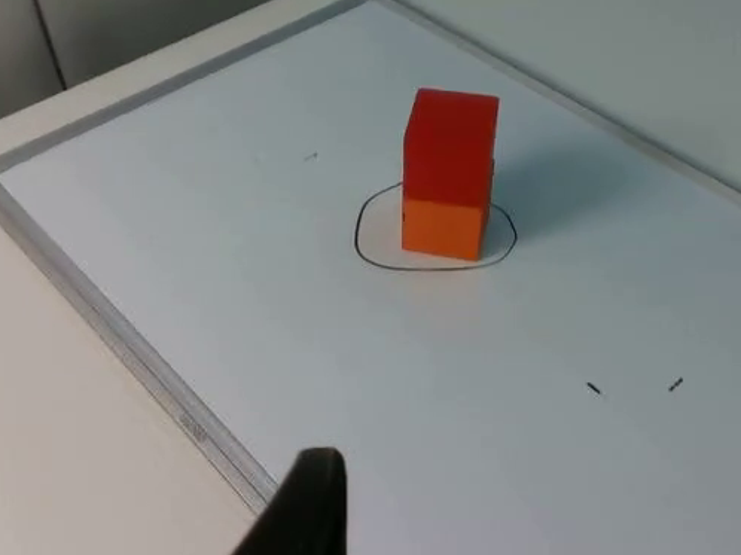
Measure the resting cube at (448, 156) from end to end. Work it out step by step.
Physical size ≈ 10.5 cm
Edge pixels: (441, 254), (453, 93)
Size in the image = √((453 - 441)² + (254 - 93)²) = 161 px
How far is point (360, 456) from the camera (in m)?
0.488
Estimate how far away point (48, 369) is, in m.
0.535
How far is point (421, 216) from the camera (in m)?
0.567
